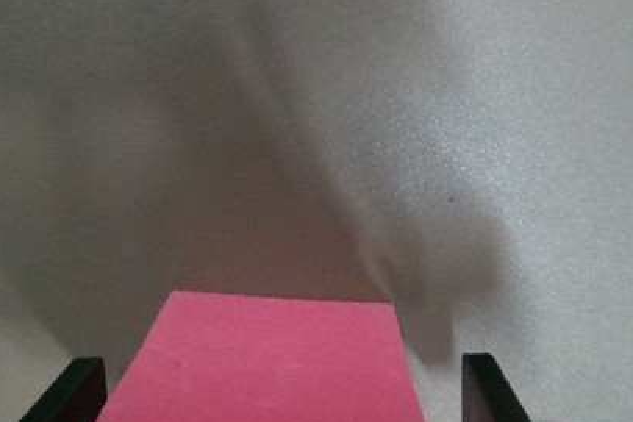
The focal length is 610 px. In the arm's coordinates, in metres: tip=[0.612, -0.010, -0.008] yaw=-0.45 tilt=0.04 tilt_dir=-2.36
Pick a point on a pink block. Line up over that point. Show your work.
Pink block: pixel (253, 407)
Where the gripper would land: (286, 364)
Gap right in the image ≈ -0.003 m
Gap up in the image ≈ 0.020 m (as if seen from straight overhead; perspective puts the point's pixel below the landing spot)
Image right, in the arm's axes = (cos(yaw), sin(yaw)) = (cos(-0.45), sin(-0.45)) = (0.900, -0.435)
Image up, in the arm's axes = (-sin(yaw), cos(yaw)) = (0.435, 0.900)
Move = gap right × image right + gap up × image up = -0.003 × (0.900, -0.435) + 0.020 × (0.435, 0.900) = (0.006, 0.019) m
Goal = tip + move = (0.612, -0.010) + (0.006, 0.019) = (0.618, 0.009) m
Distance to move = √(0.006² + 0.019²) = 0.01992 m
Lined up before the move (within 0.02 m)? 0.01992 < 0.02, so yes
